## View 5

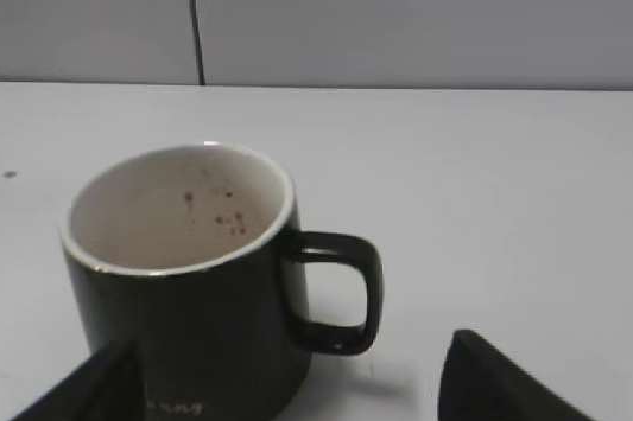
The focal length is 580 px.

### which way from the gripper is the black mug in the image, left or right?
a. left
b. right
a

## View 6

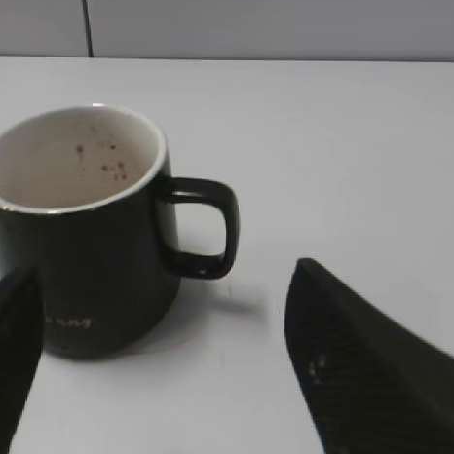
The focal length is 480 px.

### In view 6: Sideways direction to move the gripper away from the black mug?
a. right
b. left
a

